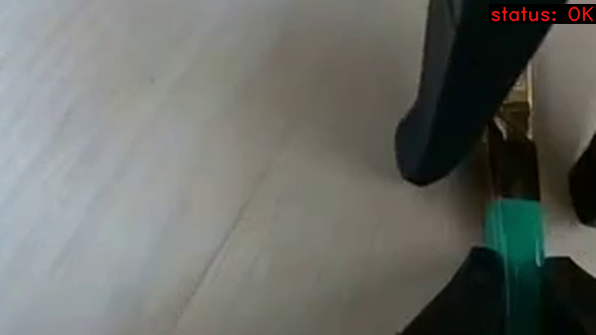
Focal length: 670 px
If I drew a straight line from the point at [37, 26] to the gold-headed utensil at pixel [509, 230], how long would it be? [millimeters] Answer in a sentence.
The point at [37, 26] and the gold-headed utensil at pixel [509, 230] sit about 70 millimetres from each other.

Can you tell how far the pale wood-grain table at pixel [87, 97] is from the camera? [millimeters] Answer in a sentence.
By my estimate, the pale wood-grain table at pixel [87, 97] is 95 millimetres from the camera.

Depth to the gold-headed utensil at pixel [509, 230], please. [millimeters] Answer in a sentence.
By my estimate, the gold-headed utensil at pixel [509, 230] is 94 millimetres from the camera.

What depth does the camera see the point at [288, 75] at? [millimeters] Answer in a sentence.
The distance from the camera to the point at [288, 75] is 101 millimetres.

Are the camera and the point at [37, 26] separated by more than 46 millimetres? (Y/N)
Y

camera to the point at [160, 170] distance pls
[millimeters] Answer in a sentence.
The depth of the point at [160, 170] is 94 millimetres.

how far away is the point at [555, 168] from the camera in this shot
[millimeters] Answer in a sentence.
The z-distance from the camera to the point at [555, 168] is 106 millimetres.

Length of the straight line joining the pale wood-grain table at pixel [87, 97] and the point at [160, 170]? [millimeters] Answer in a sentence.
distance from the pale wood-grain table at pixel [87, 97] to the point at [160, 170] is roughly 13 millimetres

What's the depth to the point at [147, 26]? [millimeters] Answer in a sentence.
The range from the camera to the point at [147, 26] is 99 millimetres.

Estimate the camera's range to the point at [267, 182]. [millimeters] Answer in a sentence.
From the lens, the point at [267, 182] is about 97 millimetres away.

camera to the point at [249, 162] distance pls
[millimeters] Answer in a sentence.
The distance from the camera to the point at [249, 162] is 96 millimetres.

